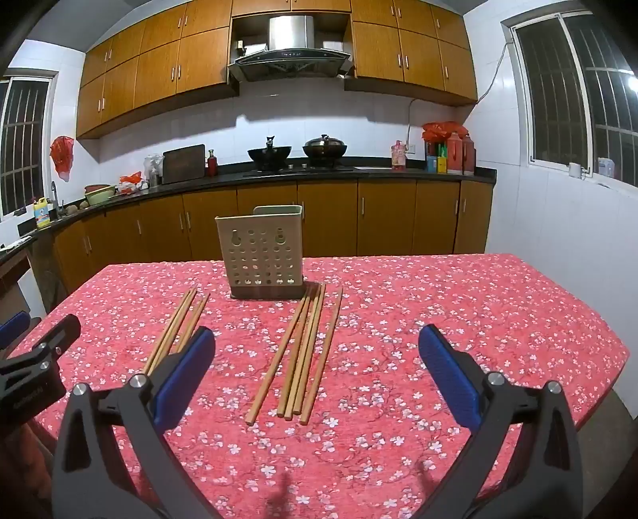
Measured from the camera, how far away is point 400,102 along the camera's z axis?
1.782m

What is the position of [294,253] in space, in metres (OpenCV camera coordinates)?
(-0.036, -0.011, 0.378)

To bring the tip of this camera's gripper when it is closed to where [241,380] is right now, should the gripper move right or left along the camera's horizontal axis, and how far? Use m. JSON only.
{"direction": "left", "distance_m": 0.087}

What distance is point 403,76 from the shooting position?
1.379 m

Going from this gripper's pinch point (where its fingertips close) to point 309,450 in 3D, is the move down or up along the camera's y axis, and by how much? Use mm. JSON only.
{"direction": "down", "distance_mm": 130}

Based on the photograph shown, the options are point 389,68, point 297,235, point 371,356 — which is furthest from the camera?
point 389,68

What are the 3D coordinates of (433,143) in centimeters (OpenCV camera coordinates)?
(102.9, -103.4, 183.0)

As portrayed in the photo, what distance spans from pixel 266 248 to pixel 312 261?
189 millimetres

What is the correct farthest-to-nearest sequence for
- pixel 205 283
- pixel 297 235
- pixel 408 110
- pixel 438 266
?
1. pixel 408 110
2. pixel 438 266
3. pixel 205 283
4. pixel 297 235

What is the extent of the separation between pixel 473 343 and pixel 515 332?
93 millimetres

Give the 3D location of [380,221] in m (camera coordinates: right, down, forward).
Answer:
(0.417, -0.261, 1.594)

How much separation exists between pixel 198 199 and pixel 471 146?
217.9 cm

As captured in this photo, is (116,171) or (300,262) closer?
(300,262)

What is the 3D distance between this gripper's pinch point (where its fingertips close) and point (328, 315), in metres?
0.238

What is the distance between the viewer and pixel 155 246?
1.488m

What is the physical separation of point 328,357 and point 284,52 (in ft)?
5.811

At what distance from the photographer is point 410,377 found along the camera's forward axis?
240mm

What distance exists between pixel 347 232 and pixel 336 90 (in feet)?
4.131

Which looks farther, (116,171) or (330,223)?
(116,171)

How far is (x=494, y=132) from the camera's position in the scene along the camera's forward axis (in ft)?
4.602

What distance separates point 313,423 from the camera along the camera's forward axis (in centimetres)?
19.6

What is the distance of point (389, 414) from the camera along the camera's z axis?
19.9 centimetres

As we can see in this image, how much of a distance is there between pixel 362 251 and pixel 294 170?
0.718 metres

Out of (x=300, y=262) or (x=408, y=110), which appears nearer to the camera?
(x=300, y=262)

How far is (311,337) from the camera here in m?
0.310

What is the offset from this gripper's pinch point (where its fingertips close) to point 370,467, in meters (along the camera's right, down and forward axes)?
(0.043, 0.139, 0.019)

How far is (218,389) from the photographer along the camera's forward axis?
0.227m
